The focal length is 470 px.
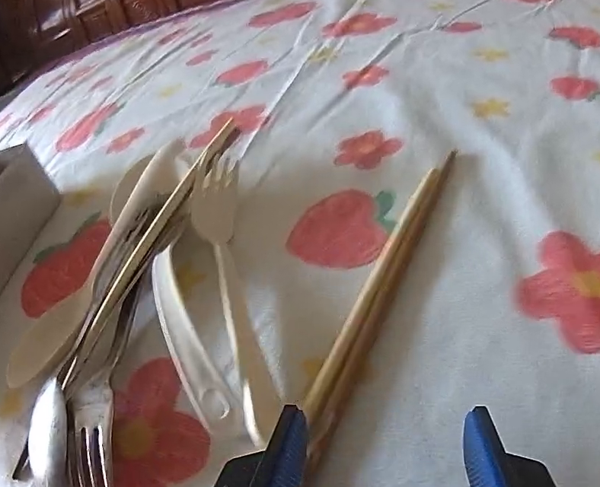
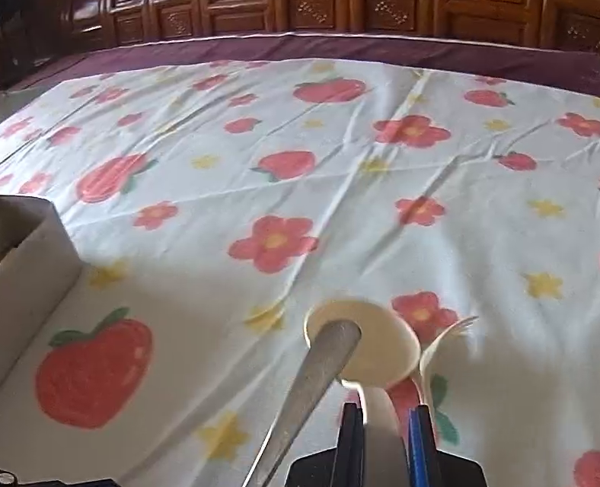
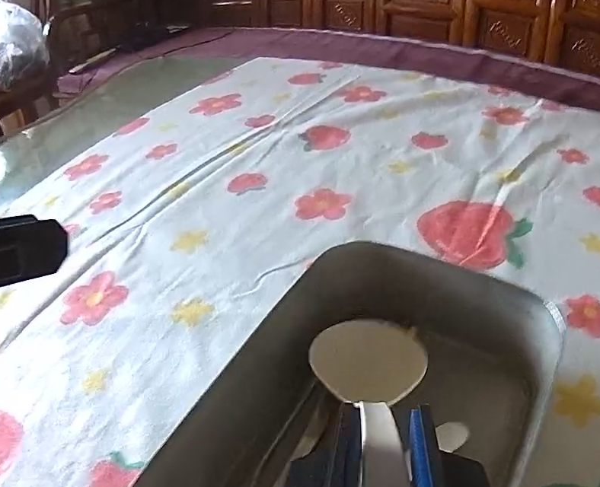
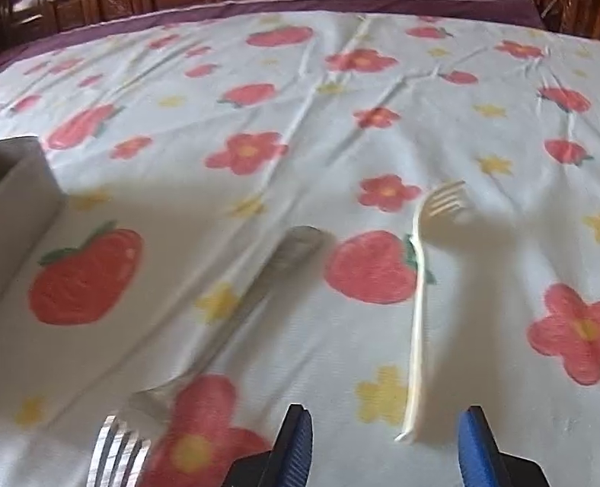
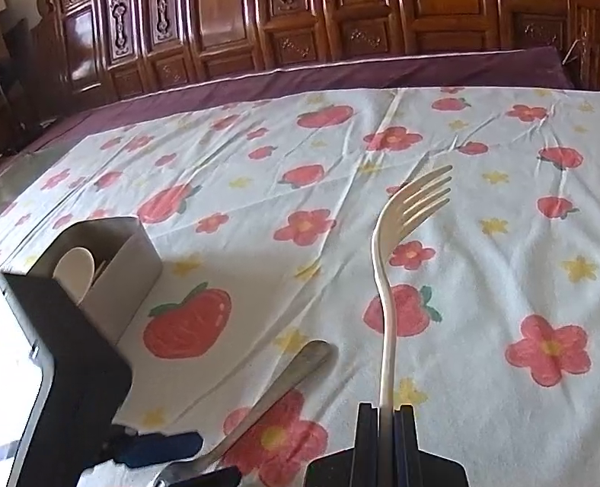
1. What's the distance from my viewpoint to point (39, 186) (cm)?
79.6
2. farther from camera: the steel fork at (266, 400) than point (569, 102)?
Nope
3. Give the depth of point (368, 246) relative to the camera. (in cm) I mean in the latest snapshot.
38.6
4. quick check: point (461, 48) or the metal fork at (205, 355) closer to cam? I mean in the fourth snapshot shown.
metal fork at (205, 355)
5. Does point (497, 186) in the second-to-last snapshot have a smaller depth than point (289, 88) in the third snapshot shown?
Yep
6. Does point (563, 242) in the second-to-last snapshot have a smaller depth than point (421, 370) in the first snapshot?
Nope
